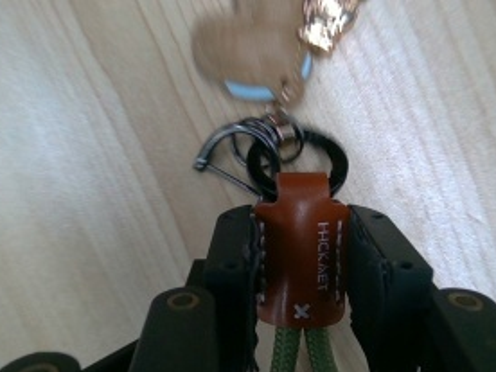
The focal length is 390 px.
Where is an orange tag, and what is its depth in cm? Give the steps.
Position in the image: (302, 220)
Edges: (301, 173), (301, 327)
Apparent span = 327 - 173 = 154 px
Real span: about 3.5 cm
Distance from the camera = focal length * real span / apparent span = 390 * 3.5 / 154 = 8.9 cm
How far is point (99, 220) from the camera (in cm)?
12.4
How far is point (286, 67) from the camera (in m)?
0.114
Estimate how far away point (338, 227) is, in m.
0.087
